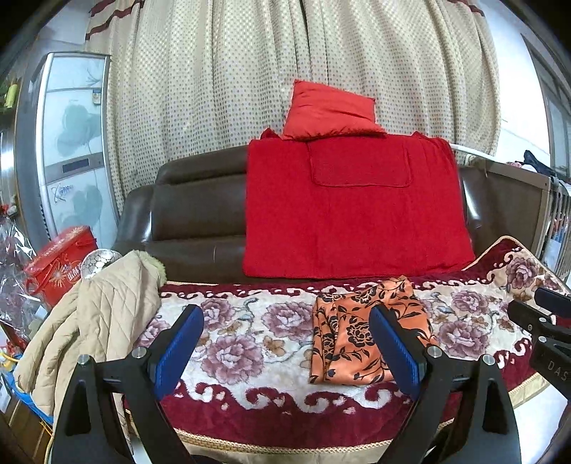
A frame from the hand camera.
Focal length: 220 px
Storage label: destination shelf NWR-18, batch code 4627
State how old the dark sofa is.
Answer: I can't tell the sofa's age from the photo.
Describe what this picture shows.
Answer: A dark sofa with a floral cover on its seat and red fabric over its back stands in front of patterned curtains, with black gripper fingers visible in the foreground.
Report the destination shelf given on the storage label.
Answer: The destination shelf is NWR-18.
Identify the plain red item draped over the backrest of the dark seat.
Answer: It is a red blanket or cloth cover.
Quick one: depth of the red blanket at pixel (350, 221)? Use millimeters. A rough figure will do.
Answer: Roughly 698 millimeters.
